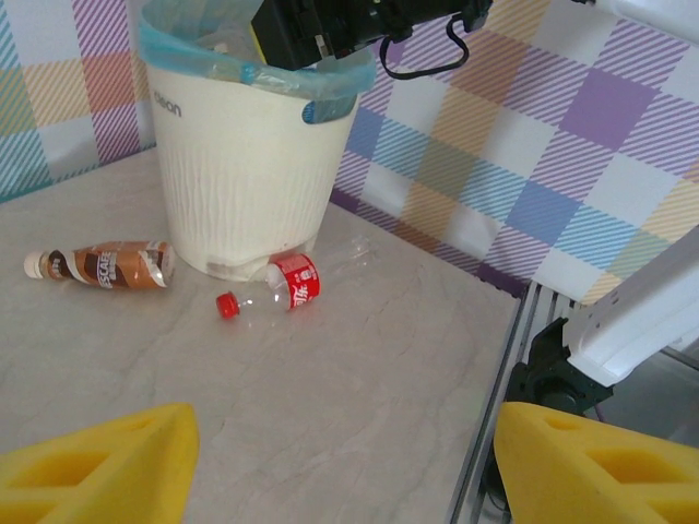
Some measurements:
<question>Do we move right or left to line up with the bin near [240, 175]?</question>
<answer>left</answer>
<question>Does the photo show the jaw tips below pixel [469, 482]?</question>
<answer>no</answer>
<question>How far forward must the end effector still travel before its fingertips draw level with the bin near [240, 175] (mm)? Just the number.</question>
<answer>400</answer>
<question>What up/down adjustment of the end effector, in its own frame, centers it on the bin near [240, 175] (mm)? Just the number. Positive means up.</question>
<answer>-48</answer>
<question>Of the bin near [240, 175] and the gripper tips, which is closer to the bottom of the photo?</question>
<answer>the gripper tips</answer>
